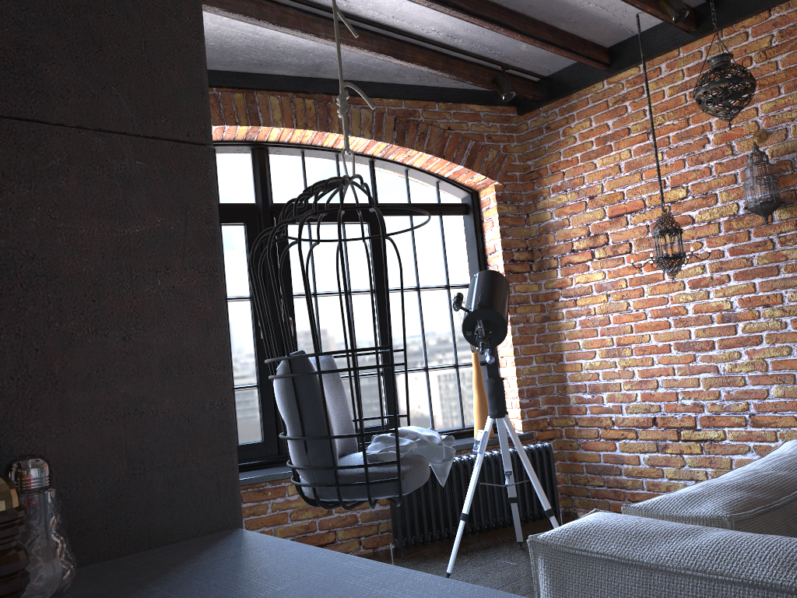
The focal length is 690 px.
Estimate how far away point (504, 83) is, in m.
4.04
